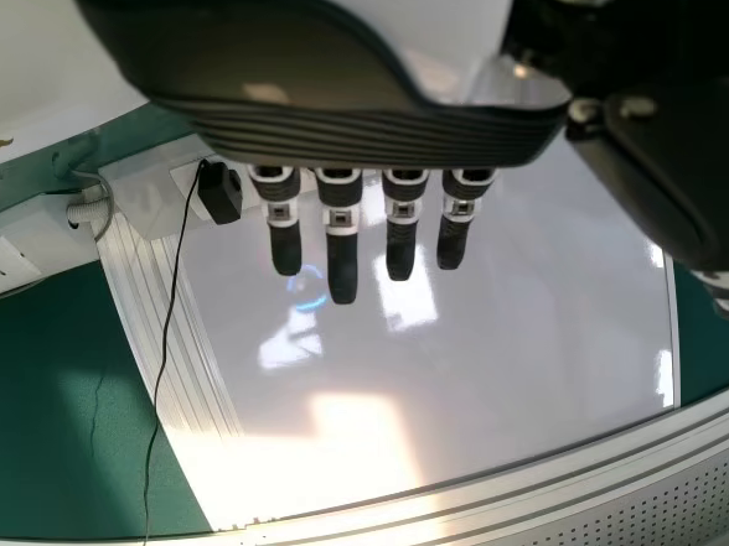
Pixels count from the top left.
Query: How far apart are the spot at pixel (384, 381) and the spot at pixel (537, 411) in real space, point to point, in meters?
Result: 0.204 m
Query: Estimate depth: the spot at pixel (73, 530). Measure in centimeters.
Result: 65.7 cm
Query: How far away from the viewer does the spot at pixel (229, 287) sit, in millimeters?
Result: 560 mm
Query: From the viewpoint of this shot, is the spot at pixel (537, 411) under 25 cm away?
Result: No
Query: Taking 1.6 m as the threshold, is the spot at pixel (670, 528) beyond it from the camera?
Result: No
